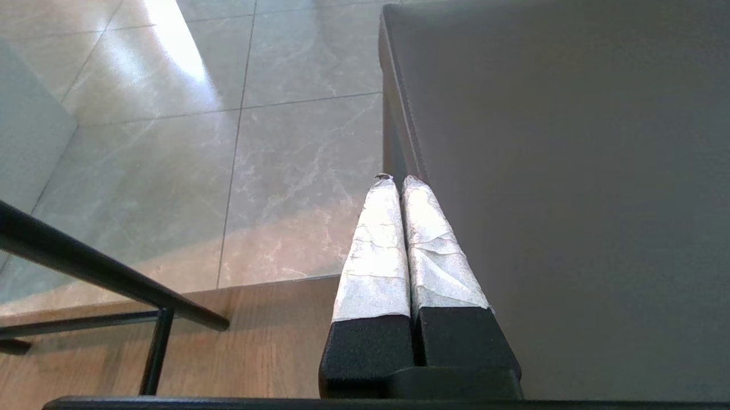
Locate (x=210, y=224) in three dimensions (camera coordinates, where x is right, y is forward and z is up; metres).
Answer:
(-0.383, 0.888, -0.034)

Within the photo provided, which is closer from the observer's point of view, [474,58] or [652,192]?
[652,192]

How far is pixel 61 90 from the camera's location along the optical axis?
1237 millimetres

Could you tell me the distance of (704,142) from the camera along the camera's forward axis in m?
0.263

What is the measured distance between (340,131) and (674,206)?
90.6 centimetres

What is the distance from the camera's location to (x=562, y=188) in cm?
24.3

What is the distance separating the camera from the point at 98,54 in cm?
135.5

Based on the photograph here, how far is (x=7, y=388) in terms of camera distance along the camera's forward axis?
2.272 ft

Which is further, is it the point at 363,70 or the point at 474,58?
the point at 363,70

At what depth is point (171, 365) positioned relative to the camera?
71.9 centimetres

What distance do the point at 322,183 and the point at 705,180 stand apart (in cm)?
79.1

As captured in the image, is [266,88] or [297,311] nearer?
[297,311]

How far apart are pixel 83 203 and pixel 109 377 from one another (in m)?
0.484

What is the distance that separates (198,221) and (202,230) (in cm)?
3.1

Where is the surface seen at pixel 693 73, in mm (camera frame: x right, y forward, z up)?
(259, 293, 109)

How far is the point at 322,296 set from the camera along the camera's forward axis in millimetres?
785

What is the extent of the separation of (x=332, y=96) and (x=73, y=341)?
2.961ft

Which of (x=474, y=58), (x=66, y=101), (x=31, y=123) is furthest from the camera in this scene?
(x=66, y=101)

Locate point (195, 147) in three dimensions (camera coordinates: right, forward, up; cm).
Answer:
(-49.0, 103.7, 17.7)

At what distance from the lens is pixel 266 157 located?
40.07 inches

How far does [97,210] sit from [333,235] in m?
0.613

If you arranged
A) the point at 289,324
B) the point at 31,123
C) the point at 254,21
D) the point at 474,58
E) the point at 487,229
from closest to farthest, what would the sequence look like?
the point at 487,229 → the point at 474,58 → the point at 289,324 → the point at 31,123 → the point at 254,21

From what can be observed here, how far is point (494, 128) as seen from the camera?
26.7 centimetres
